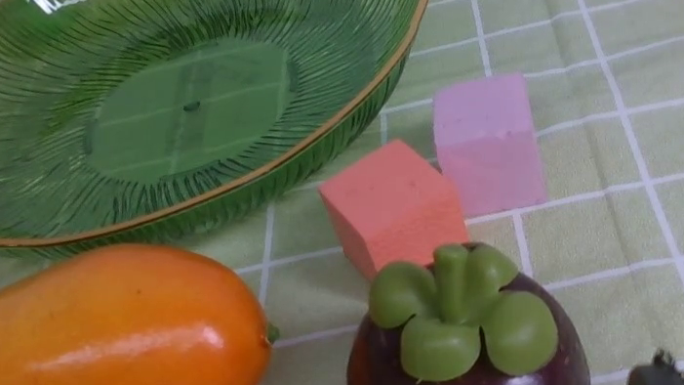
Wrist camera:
Q: How much distance separates the camera from the spot at pixel column 50, row 210? Roughly is fine. Tell me briefly.
A: 0.40 metres from the camera.
Q: As seen in the photo, which lies farther from the camera: the spot at pixel column 632, row 326 or the spot at pixel column 512, row 367? Tell me briefly.
A: The spot at pixel column 632, row 326 is further.
Q: Would the spot at pixel column 327, row 299 be more than 0.1 metres from the camera in this shot? True or false?
A: true
Q: I need the actual distance from the spot at pixel column 512, row 367 to the spot at pixel column 50, row 210, not the on-screen one. Roughly is fine. Tell me briefly.
A: Estimated: 0.26 metres.
Q: How far away from the viewer does the spot at pixel column 531, row 163 sit? Roughly is fine. Tell me briefly.
A: Depth: 0.31 metres.
Q: Which of the spot at pixel column 81, row 111 and the spot at pixel column 486, row 269 is the camera farther from? Tell me briefly.
A: That's the spot at pixel column 81, row 111.
Q: How far do you reckon the spot at pixel column 531, row 163 is from the spot at pixel column 327, row 299? Roughly is fine. Tell me briefly.
A: It comes to 0.09 metres.
